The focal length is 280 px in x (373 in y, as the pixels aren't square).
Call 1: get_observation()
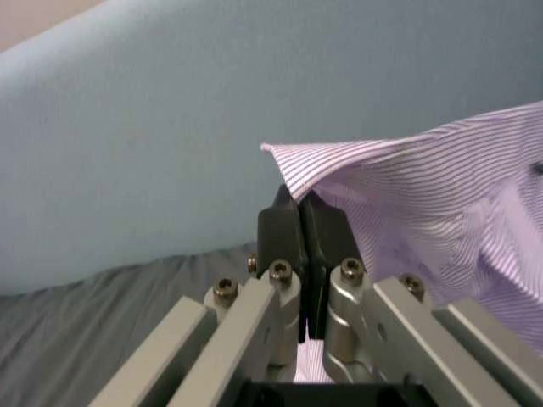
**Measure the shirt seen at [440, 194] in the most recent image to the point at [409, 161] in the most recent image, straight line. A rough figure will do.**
around 1 inch

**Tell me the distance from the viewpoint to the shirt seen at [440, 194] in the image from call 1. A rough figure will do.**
around 6 inches

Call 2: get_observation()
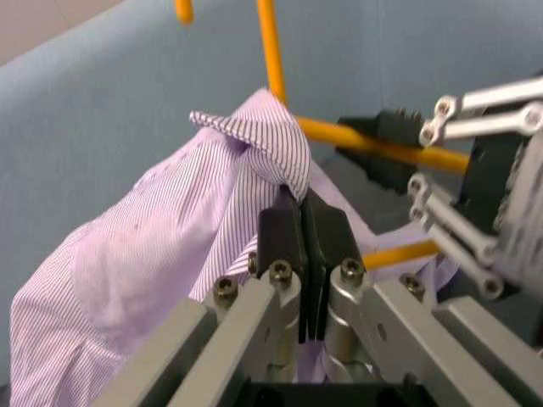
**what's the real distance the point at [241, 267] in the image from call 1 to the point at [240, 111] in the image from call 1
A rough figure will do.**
around 8 inches

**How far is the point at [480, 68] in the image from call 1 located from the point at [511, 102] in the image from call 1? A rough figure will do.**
around 3 inches

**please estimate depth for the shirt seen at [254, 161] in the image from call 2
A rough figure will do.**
around 5 inches

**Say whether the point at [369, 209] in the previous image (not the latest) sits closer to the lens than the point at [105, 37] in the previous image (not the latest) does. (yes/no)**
yes

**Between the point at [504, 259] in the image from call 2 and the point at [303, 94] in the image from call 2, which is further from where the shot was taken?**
the point at [303, 94] in the image from call 2

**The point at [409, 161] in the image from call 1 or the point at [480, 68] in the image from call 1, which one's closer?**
the point at [409, 161] in the image from call 1

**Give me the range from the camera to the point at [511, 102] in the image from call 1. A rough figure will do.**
around 17 inches

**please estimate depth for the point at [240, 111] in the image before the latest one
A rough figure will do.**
around 18 inches

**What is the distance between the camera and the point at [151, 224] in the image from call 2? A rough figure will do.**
around 6 inches

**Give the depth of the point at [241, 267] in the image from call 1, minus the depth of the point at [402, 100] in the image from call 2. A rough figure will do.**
-4 inches

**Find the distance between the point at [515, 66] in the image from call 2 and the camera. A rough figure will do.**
around 16 inches

